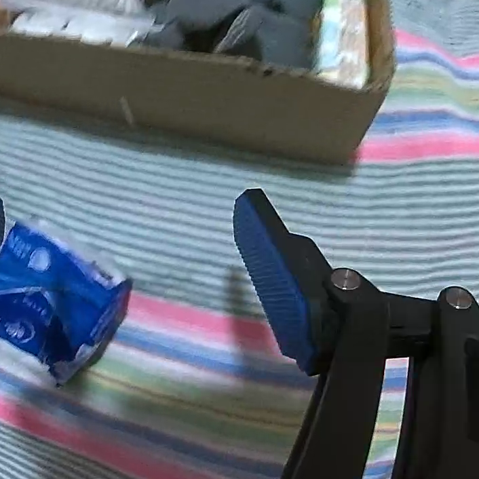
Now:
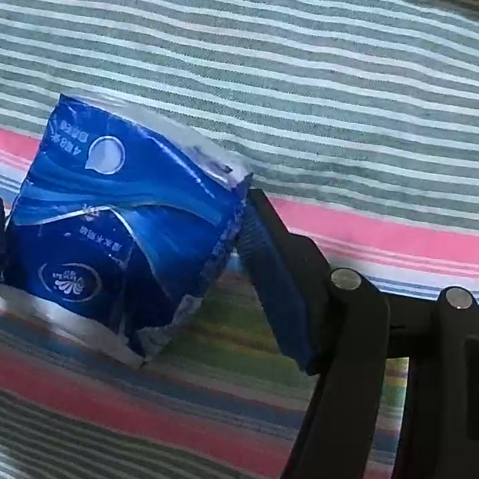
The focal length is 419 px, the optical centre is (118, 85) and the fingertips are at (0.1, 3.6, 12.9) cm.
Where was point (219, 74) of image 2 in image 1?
[103, 217]
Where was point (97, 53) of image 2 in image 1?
[32, 197]
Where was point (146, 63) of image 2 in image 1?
[60, 206]
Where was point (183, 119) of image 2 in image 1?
[79, 243]
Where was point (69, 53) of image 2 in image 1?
[15, 195]
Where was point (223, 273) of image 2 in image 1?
[106, 337]
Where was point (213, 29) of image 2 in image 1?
[102, 188]
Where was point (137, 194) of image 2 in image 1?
[58, 284]
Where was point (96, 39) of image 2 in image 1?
[32, 188]
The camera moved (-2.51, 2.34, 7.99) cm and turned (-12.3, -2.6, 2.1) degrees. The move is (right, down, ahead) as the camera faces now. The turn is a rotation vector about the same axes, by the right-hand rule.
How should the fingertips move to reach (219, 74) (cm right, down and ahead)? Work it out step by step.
Match in image 1: (103, 217)
Lens distortion: small
With the camera's turn undone = (103, 217) rotated by (12.3, 2.6, -2.1) degrees = (125, 123)
Shift in x = 125 − 219 = -94 px
Pixels from centre = 125 − 118 = 7 px
Depth = (focal length × move right − pixels from centre × move ahead) / shift = (419 × (-2.51) − 7 × 7.99) / (-94) = (-1051.69 − 55.93) / (-94) = -1107.62 / (-94) = 11.8 cm
Right of the camera = (x − centre x) × depth / focal length = (219 − 118) × 11.8 / 419 = 2.8 cm
Down from the camera = (y − centre y) × depth / focal length = (74 − 85) × 11.8 / 419 = -0.3 cm
From the fingertips = (right, down, depth) − fingertips = (2.8, -0.3, 11.8) − (0.1, 3.6, 12.9) = (2.7, -3.9, -1.1) cm
Would the fingertips close on that exact spot? no
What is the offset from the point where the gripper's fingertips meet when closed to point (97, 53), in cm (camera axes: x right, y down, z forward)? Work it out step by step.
Match in image 1: (32, 197)
Lens distortion: too large to triangulate
Depth ≈ 13.0 cm
Right of the camera = (x − centre x) × depth / focal length = (97 − 118) × 13.0 / 419 = -0.7 cm
Down from the camera = (y − centre y) × depth / focal length = (53 − 85) × 13.0 / 419 = -1.0 cm
From the fingertips = (right, down, depth) − fingertips = (-0.7, -1.0, 13.0) − (0.1, 3.6, 12.9) = (-0.8, -4.6, 0.1) cm
Would the fingertips close on that exact spot? no
